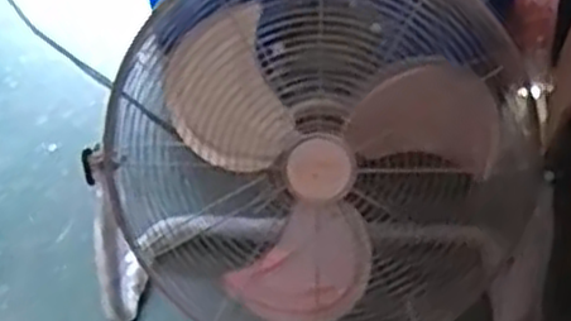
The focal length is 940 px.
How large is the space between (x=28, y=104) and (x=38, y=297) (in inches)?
14.60

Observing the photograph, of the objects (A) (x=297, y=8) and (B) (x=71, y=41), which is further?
(B) (x=71, y=41)

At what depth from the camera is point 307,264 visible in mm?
1061

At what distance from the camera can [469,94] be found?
99.9cm

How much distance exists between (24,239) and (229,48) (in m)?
0.53

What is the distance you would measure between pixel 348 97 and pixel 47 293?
1.809 ft

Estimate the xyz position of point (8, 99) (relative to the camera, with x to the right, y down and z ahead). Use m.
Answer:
(-0.458, -0.101, 1.538)

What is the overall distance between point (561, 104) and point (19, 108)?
876mm

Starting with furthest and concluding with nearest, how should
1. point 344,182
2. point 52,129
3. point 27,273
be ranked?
point 52,129, point 27,273, point 344,182

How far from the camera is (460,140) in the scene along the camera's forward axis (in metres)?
1.02

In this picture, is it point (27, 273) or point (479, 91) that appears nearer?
point (479, 91)

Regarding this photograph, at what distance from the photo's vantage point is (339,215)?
1035 mm

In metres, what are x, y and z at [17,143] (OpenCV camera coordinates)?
(-0.422, -0.027, 1.463)

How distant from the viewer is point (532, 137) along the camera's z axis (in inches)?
40.17

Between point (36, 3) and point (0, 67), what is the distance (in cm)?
48.4

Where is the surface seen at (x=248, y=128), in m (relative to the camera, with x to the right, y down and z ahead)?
(-0.041, -0.036, 1.035)

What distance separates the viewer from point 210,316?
1.19m

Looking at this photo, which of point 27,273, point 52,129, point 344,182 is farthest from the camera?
point 52,129

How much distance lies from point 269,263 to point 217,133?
0.16 m

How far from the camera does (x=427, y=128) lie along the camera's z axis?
3.331ft

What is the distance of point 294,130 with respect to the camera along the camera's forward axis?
1006 millimetres

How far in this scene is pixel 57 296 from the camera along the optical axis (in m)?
1.29

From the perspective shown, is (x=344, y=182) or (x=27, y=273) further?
(x=27, y=273)
